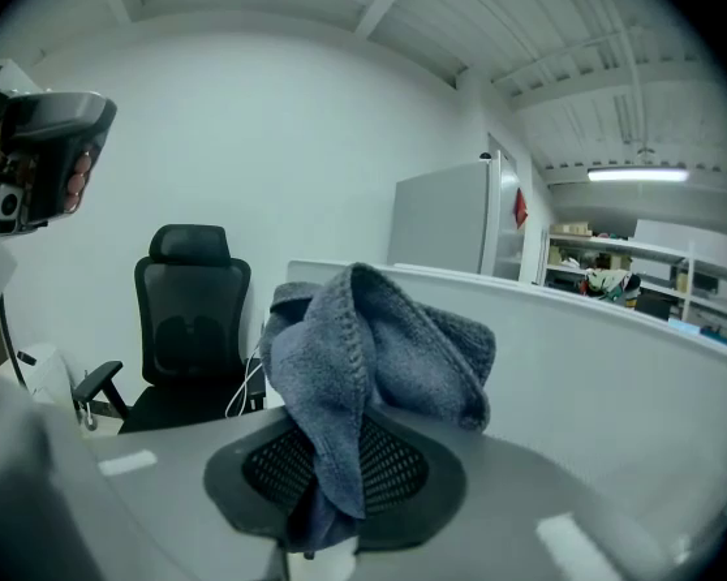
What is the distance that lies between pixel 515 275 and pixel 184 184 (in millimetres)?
1648

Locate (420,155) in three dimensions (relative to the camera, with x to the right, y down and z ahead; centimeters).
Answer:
(39.3, -90.7, 118.7)

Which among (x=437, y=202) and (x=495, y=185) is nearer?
(x=495, y=185)

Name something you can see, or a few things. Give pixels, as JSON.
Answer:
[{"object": "cloth", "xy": [365, 353]}]

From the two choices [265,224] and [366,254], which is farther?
[366,254]

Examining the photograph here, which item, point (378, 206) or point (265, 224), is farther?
point (378, 206)

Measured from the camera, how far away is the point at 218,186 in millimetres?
726

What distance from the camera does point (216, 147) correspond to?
2.238 feet

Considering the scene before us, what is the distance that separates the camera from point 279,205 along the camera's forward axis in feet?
2.867

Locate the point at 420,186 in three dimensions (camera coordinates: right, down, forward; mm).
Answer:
(280, -504, 901)

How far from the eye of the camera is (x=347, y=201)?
3.358ft

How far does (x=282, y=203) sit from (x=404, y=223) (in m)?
0.616

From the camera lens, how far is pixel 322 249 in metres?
1.009

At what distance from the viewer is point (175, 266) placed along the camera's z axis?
24.57 inches

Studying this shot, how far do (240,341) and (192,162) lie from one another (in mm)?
936

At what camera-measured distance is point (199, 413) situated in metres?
0.542

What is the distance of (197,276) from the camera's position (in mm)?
673

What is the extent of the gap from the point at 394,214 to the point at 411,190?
15.2 centimetres
